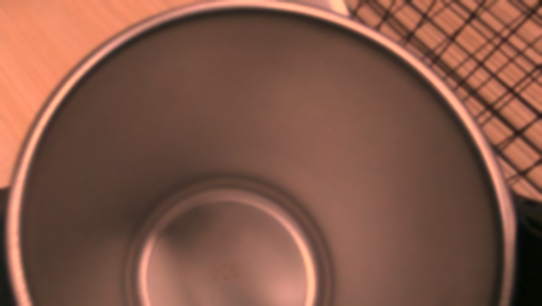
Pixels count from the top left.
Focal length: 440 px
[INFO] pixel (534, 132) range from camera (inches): 8.4
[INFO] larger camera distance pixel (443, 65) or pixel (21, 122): pixel (443, 65)
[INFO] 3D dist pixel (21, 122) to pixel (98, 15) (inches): 2.6
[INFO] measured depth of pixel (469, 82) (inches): 8.7
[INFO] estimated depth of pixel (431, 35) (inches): 9.1
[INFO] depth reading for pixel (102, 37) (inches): 8.0
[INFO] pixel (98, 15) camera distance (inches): 8.2
